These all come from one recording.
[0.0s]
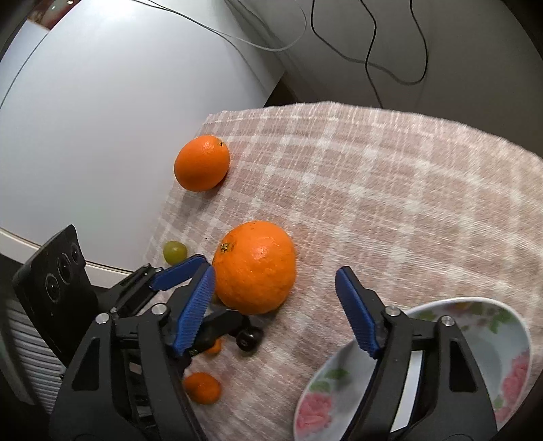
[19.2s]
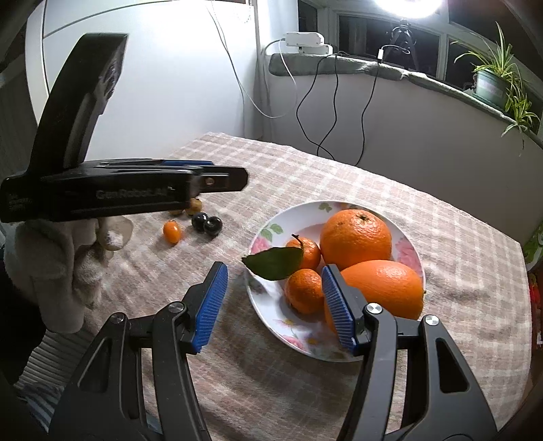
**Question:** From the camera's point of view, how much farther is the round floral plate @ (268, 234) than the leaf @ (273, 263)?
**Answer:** Approximately 4.6 centimetres.

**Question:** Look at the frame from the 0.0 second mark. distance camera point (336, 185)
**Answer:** Approximately 18.3 centimetres.

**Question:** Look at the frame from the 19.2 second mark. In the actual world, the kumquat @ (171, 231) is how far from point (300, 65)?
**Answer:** Approximately 58.7 centimetres.

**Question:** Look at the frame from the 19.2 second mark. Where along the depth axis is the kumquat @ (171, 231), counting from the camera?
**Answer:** Approximately 24.2 centimetres.

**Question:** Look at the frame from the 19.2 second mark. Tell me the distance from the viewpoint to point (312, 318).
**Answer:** Approximately 16.2 centimetres.

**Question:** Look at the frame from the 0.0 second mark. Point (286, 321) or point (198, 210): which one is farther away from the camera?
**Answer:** Point (198, 210).

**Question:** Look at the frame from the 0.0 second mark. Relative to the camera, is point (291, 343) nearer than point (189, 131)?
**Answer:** Yes.

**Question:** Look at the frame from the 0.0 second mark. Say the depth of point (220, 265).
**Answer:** Approximately 14.2 centimetres.

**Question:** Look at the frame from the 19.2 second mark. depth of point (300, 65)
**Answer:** Approximately 51.5 centimetres.

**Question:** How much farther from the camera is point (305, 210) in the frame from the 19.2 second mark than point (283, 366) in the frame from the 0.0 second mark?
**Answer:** 9.1 centimetres.

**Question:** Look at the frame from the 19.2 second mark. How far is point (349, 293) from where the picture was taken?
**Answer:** Approximately 8.6 centimetres.

